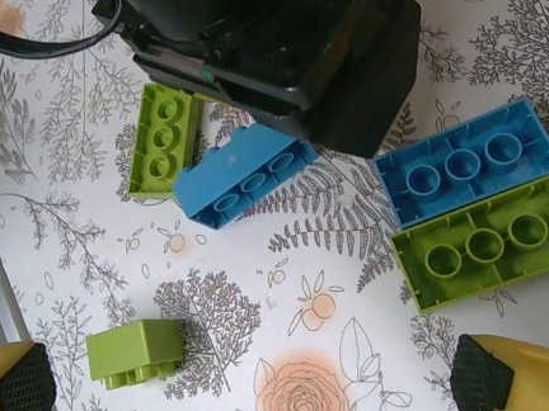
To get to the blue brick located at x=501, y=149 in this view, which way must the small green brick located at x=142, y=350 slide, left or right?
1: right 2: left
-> 1
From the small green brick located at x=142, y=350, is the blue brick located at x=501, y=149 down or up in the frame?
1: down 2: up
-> 2
